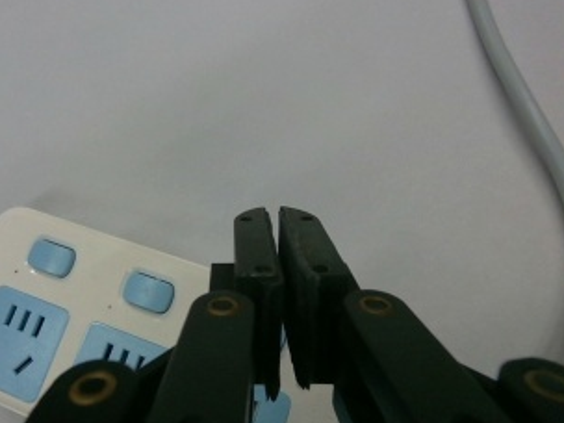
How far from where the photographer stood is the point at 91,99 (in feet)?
0.66

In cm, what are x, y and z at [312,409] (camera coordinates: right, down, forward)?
(1.1, 7.0, 14.4)

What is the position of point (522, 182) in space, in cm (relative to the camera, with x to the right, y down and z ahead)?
(10.1, -1.2, 18.1)

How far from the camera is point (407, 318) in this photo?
0.07 meters

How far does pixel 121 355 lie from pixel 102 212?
0.07 m

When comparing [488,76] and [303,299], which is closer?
[303,299]

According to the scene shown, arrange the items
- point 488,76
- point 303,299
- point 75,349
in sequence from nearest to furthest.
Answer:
point 303,299, point 75,349, point 488,76

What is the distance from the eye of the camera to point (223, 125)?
0.19 m

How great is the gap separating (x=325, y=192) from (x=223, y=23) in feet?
0.35

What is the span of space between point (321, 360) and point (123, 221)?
0.443ft

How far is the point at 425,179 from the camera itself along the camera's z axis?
183mm

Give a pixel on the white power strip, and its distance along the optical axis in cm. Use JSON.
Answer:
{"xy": [47, 312], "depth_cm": 14.1}

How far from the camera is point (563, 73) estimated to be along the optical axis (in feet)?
0.65

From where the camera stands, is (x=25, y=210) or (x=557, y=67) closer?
(x=25, y=210)

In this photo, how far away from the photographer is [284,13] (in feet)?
0.69

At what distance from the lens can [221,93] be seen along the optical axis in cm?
20.0

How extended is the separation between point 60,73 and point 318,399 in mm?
205

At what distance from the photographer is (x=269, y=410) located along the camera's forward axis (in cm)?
12.2
